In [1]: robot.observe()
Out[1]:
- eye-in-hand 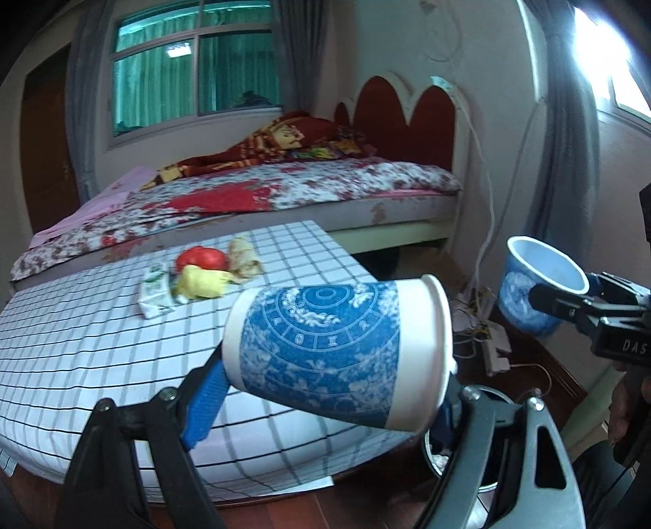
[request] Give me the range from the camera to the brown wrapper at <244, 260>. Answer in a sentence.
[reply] The depth at the brown wrapper at <244, 260> is 41.1 centimetres.
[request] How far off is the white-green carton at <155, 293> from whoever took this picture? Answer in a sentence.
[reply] From the lens, the white-green carton at <155, 293> is about 33.0 centimetres away.
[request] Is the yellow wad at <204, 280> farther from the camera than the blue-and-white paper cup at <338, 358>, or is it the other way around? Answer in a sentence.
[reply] Seen from the camera, of the yellow wad at <204, 280> and the blue-and-white paper cup at <338, 358> the further one is the yellow wad.
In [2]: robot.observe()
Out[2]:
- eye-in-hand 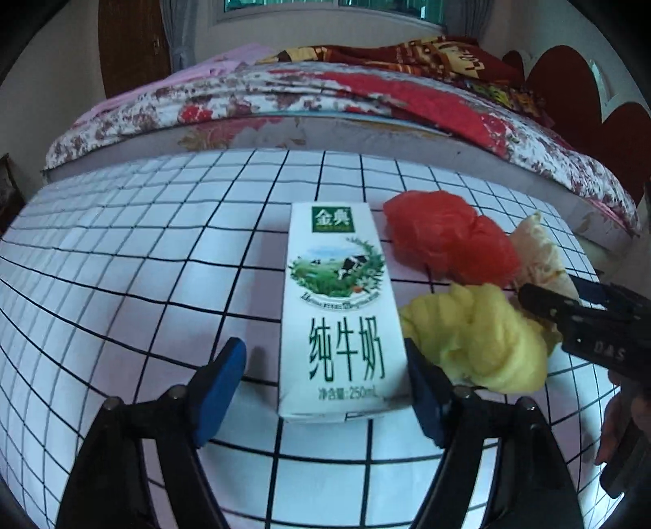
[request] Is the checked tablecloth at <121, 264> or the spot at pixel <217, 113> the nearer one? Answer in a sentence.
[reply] Of the checked tablecloth at <121, 264> and the spot at pixel <217, 113>, nearest the camera position is the checked tablecloth at <121, 264>.
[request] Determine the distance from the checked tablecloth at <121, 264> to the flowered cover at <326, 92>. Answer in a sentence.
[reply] The Euclidean distance from the checked tablecloth at <121, 264> to the flowered cover at <326, 92> measures 33.3 centimetres.
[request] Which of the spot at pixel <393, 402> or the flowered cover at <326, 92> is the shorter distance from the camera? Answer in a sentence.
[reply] Comparing how far the spot at pixel <393, 402> and the flowered cover at <326, 92> are from the camera, the nearer is the spot at pixel <393, 402>.
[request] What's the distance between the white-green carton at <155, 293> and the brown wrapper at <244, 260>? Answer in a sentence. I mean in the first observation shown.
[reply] The white-green carton at <155, 293> and the brown wrapper at <244, 260> sit about 16.2 centimetres from each other.
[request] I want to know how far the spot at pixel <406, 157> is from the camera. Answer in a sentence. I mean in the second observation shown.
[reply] Seen from the camera, the spot at pixel <406, 157> lies at a depth of 32.0 centimetres.
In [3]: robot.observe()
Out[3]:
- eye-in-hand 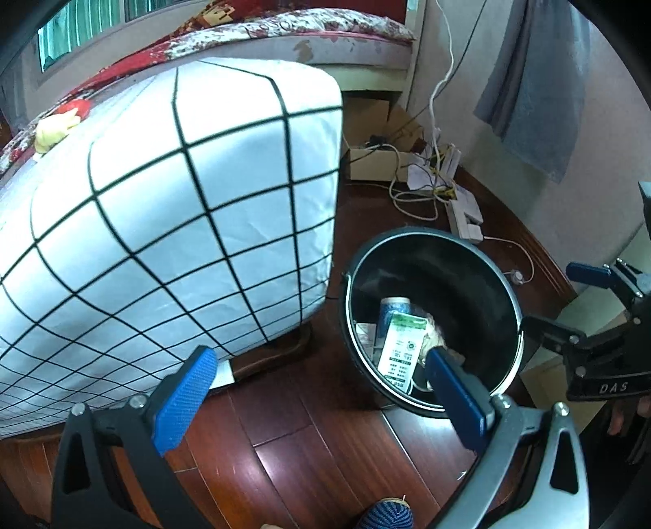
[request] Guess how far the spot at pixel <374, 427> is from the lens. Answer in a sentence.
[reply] The photo places the spot at pixel <374, 427> at a depth of 38.1 centimetres.
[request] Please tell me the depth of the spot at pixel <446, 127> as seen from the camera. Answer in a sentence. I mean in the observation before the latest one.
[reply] Relative to the camera, the spot at pixel <446, 127> sits at a depth of 28.5 centimetres.
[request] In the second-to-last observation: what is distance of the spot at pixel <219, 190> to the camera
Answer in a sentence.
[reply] By my estimate, the spot at pixel <219, 190> is 23.0 centimetres from the camera.
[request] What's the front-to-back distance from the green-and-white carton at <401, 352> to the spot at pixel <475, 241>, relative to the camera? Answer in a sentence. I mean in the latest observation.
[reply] From the viewpoint, the spot at pixel <475, 241> is farther than the green-and-white carton at <401, 352> by approximately 26.3 centimetres.
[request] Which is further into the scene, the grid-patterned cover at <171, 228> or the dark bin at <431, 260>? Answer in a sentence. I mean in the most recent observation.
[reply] Of the pair the grid-patterned cover at <171, 228> and the dark bin at <431, 260>, the one farther out is the dark bin.
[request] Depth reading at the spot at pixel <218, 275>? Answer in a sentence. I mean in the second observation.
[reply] The spot at pixel <218, 275> appears at a camera distance of 16.4 centimetres.
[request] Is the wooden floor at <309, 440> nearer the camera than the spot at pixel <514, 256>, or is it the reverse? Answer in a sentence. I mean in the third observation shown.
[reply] The nearer to the camera, of the wooden floor at <309, 440> and the spot at pixel <514, 256>, is the wooden floor at <309, 440>.
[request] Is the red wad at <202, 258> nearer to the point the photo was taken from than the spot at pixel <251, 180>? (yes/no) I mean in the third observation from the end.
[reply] yes
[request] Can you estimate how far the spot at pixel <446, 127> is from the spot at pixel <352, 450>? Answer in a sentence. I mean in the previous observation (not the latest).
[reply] distance from the spot at pixel <352, 450> to the spot at pixel <446, 127> is roughly 39.9 centimetres
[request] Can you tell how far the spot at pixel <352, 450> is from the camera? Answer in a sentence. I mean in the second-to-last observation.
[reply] Looking through the camera, the spot at pixel <352, 450> is about 10.0 centimetres away.
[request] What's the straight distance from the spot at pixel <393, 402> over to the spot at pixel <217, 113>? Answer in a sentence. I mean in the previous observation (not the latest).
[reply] The distance from the spot at pixel <393, 402> to the spot at pixel <217, 113> is 40.7 centimetres.
